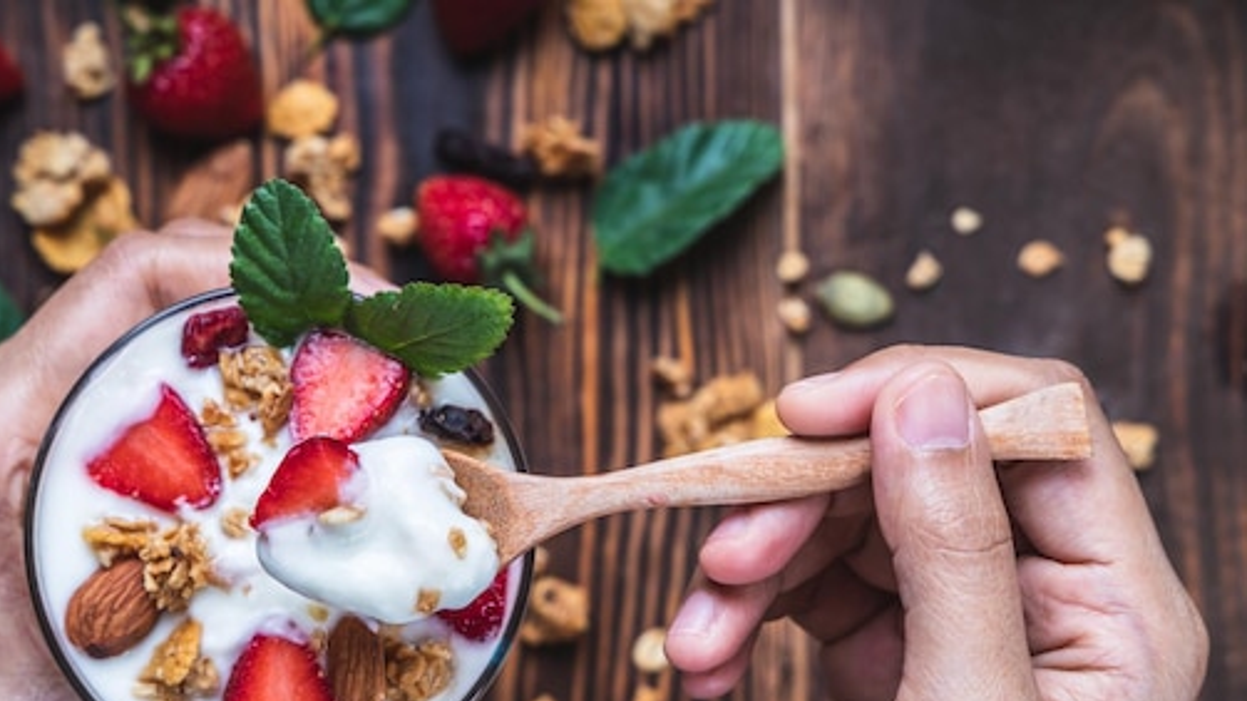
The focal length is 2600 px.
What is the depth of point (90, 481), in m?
0.438
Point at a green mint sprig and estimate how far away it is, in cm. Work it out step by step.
Location: (324, 299)
Edge pixels: (232, 242), (495, 351)
Span in pixels = √((495 − 232)² + (351 − 242)²) = 285 px
Real span ≈ 4.7 cm
Depth = focal length × real span / span in pixels = 2600 × 4.7 / 285 = 42.9 cm
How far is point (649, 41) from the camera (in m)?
0.554
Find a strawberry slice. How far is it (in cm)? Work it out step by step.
Location: (162, 458)
Edge pixels: (88, 463), (214, 456)
Span in pixels = √((214 − 88)² + (463 − 456)²) = 126 px
Real span ≈ 2.1 cm
Depth = focal length × real span / span in pixels = 2600 × 2.1 / 126 = 43.3 cm
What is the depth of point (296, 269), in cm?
43.1
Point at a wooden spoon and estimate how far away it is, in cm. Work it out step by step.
Location: (741, 473)
Edge pixels: (468, 513), (1084, 423)
Span in pixels = √((1084 − 468)² + (513 − 423)²) = 623 px
Real span ≈ 10.7 cm
Depth = focal length × real span / span in pixels = 2600 × 10.7 / 623 = 44.7 cm
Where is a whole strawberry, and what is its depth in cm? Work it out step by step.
Location: (478, 237)
Edge pixels: (423, 180), (560, 319)
Span in pixels = √((560 − 423)² + (319 − 180)²) = 195 px
Real span ≈ 4.1 cm
Depth = focal length × real span / span in pixels = 2600 × 4.1 / 195 = 54.7 cm
